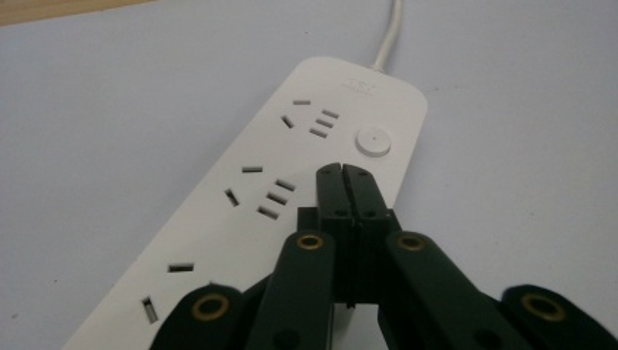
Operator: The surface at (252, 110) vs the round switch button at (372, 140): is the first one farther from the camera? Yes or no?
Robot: yes
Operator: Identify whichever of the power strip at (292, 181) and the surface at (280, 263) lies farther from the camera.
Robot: The power strip at (292, 181) is further.
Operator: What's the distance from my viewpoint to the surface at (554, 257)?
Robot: Its depth is about 14.0 centimetres.
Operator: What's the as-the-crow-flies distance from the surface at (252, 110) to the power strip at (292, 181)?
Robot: About 7.8 centimetres.
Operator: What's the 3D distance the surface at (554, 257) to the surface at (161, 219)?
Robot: 17.6 centimetres
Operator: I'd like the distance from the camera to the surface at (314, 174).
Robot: 12.0 centimetres from the camera.
